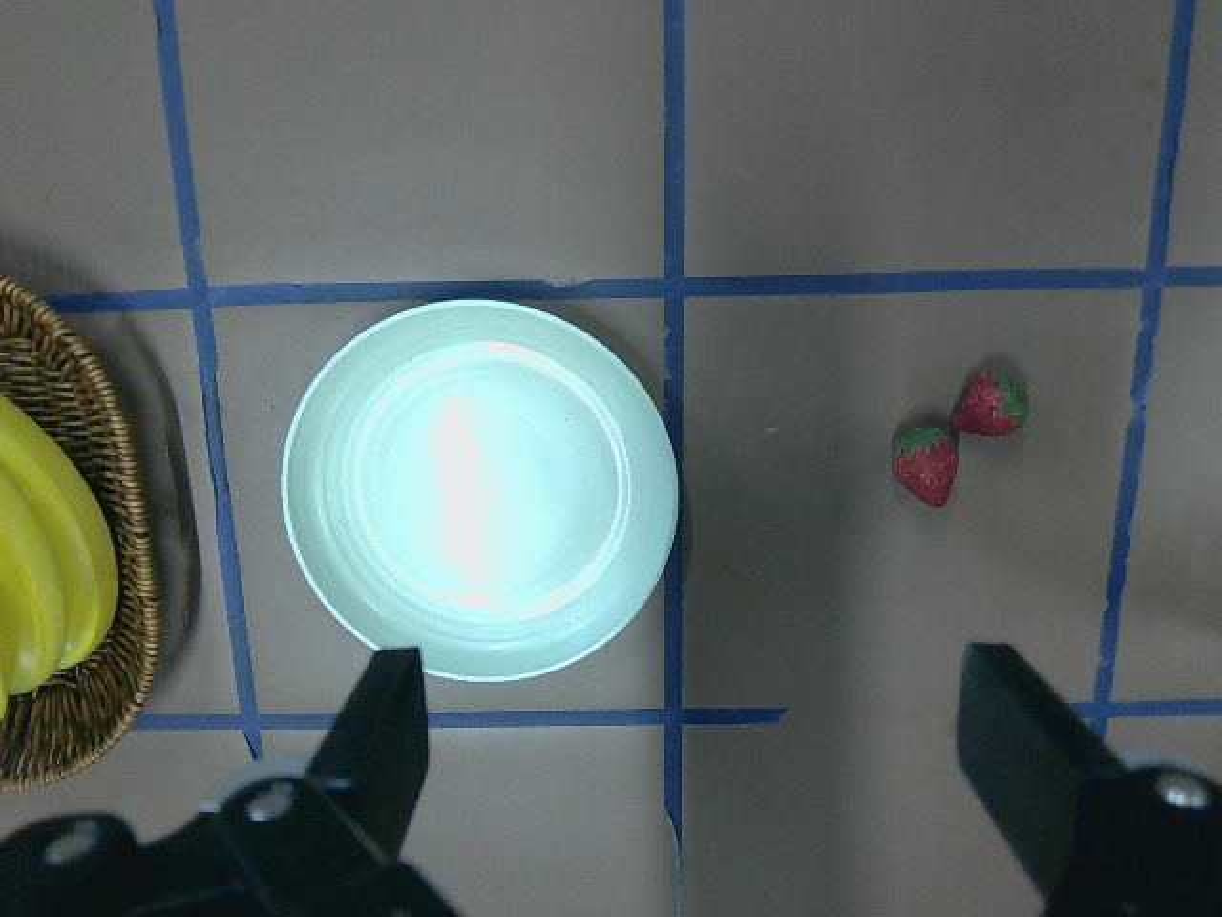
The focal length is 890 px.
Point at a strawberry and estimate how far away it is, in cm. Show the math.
Position in the image: (923, 453)
Endpoints: (925, 428), (925, 501)
Size in pixels = 501 - 428 = 73 px
Real size ≈ 3.6 cm
Depth = focal length · real size / size in pixels = 890 · 3.6 / 73 = 43.9 cm
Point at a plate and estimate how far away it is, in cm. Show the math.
Position in the image: (482, 482)
Endpoints: (298, 407), (660, 570)
Size in pixels = √((660 - 298)² + (570 - 407)²) = 397 px
Real size ≈ 19.9 cm
Depth = focal length · real size / size in pixels = 890 · 19.9 / 397 = 44.6 cm
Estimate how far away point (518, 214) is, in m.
0.44
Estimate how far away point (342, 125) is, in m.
0.43
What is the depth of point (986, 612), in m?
0.49
